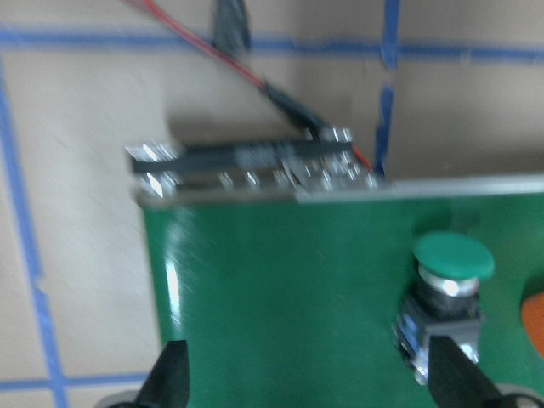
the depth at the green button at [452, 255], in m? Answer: It's roughly 0.21 meters from the lens.
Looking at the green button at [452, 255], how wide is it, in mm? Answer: 27 millimeters, roughly.
